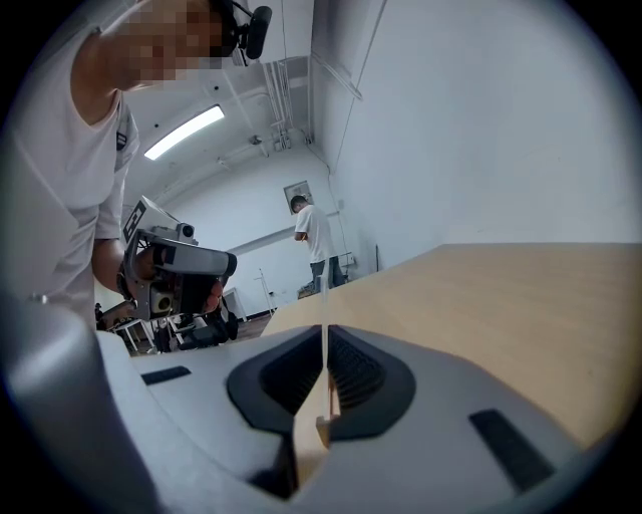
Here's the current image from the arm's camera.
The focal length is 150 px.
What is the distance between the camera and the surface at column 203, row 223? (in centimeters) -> 243.0
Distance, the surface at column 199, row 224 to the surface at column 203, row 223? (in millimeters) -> 105
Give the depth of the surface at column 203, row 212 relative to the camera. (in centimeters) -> 241.1
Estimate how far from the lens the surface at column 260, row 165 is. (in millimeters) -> 2387
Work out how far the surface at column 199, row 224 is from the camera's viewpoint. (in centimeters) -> 242.8
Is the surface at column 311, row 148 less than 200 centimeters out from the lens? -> No.
